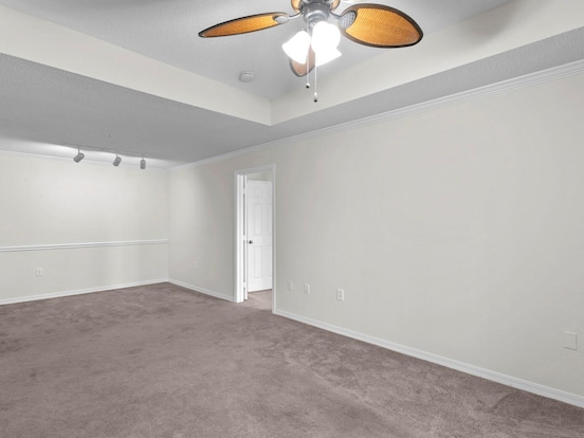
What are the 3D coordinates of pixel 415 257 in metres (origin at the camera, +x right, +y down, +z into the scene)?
(1.19, 0.37, 3.27)

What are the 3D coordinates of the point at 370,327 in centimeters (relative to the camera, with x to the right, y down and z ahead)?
(84, 116, 364)

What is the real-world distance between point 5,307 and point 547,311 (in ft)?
22.4

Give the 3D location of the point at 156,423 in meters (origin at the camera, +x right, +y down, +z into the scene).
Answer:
(-0.89, 1.33, 2.19)

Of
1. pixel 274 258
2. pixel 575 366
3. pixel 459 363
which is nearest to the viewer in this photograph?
pixel 575 366

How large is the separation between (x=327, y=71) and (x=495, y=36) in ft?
4.42

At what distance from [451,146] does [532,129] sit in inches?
23.6

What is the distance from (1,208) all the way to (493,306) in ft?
22.1

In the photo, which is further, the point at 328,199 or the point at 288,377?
the point at 328,199

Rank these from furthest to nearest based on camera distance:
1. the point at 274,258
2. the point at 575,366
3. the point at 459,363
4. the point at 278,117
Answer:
the point at 274,258
the point at 278,117
the point at 459,363
the point at 575,366

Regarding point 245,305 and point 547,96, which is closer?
point 547,96

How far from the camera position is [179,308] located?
5.06 meters

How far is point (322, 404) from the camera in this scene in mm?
2430

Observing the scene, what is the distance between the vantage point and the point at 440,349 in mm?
3098

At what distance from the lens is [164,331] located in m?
4.02

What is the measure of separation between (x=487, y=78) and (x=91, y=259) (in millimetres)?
6556

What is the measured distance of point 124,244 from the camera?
6576mm

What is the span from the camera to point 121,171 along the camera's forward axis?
21.4ft

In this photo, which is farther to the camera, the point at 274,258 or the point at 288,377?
the point at 274,258

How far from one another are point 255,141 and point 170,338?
8.92 feet

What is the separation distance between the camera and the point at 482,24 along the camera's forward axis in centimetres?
228

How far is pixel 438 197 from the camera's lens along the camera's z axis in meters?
3.12

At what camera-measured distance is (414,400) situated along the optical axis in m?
2.49
